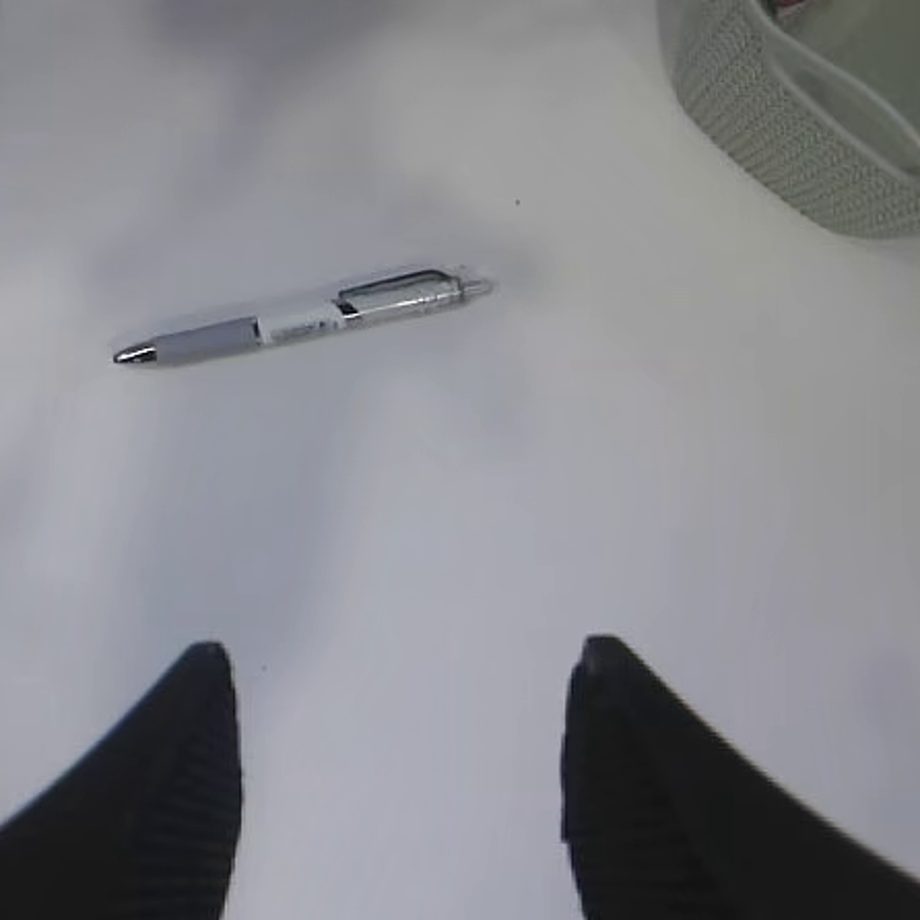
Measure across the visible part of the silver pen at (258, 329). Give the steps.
Real size ≈ 14.8 cm
Edges: (117, 362), (485, 278)
Size in pixels = √((485 − 117)² + (362 − 278)²) = 377 px
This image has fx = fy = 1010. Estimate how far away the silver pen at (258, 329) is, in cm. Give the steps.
Distance from the camera = focal length × real size ÷ size in pixels = 1010 × 14.8 ÷ 377 = 39.6 cm
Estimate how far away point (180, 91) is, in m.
0.40
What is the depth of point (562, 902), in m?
0.39
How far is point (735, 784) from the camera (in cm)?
8.5
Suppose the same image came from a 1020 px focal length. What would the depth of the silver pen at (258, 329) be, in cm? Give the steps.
Distance from the camera = focal length × real size ÷ size in pixels = 1020 × 14.8 ÷ 377 = 40.0 cm
